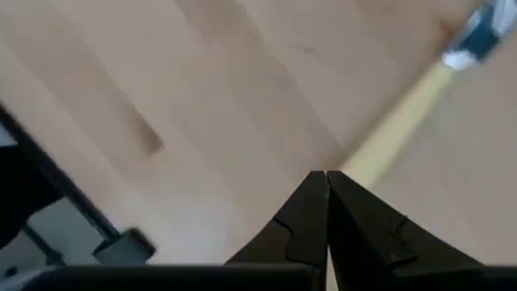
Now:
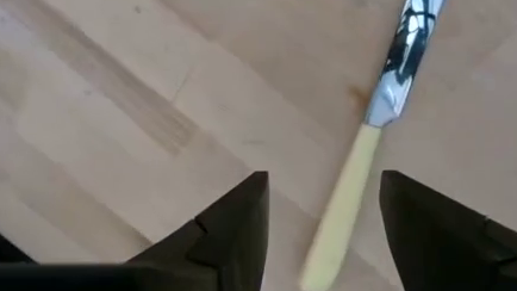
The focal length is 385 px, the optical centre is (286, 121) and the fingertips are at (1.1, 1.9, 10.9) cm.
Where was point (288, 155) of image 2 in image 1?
[339, 75]
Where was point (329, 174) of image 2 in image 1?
[378, 108]
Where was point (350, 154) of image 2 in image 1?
[411, 91]
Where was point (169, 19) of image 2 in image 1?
out of view
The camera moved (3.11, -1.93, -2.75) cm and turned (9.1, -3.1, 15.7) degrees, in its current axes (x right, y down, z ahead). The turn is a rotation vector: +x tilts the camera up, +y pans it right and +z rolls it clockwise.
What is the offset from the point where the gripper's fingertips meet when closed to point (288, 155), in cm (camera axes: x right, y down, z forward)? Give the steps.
Match in image 1: (339, 75)
Lens distortion: small
Without the rotation = (339, 75) rotated by (-9.1, 3.1, -15.7) degrees = (353, 120)
Shift in x = 353 - 288 = 65 px
Pixels from centre = 353 - 286 = 67 px
Depth = (focal length * move right - pixels from centre * move ahead) / shift = (385 * 3.11 - 67 * (-2.75)) / 65 = (1197.35 - (-184.25)) / 65 = 1381.6 / 65 = 21.3 cm
Right of the camera = (x - centre x) * depth / focal length = (288 - 286) * 21.3 / 385 = 0.1 cm
Down from the camera = (y - centre y) * depth / focal length = (155 - 121) * 21.3 / 385 = 1.9 cm
Offset = (right, down, depth) - fingertips = (0.1, 1.9, 21.3) - (1.1, 1.9, 10.9) = (-1.0, 0.0, 10.4) cm
Would closing now pinch that exact spot? no
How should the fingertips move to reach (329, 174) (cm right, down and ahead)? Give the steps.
Match in image 1: (378, 108)
Lens distortion: small
Without the rotation = (378, 108) rotated by (-9.1, 3.1, -15.7) degrees = (402, 141)
Shift in x = 402 - 329 = 73 px
Pixels from centre = 402 - 286 = 116 px
Depth = (focal length * move right - pixels from centre * move ahead) / shift = (385 * 3.11 - 116 * (-2.75)) / 73 = (1197.35 - (-319)) / 73 = 1516.35 / 73 = 20.8 cm
Right of the camera = (x - centre x) * depth / focal length = (329 - 286) * 20.8 / 385 = 2.3 cm
Down from the camera = (y - centre y) * depth / focal length = (174 - 121) * 20.8 / 385 = 2.9 cm
Offset = (right, down, depth) - fingertips = (2.3, 2.9, 20.8) - (1.1, 1.9, 10.9) = (1.2, 1.0, 9.9) cm
Would closing now pinch that exact spot? no
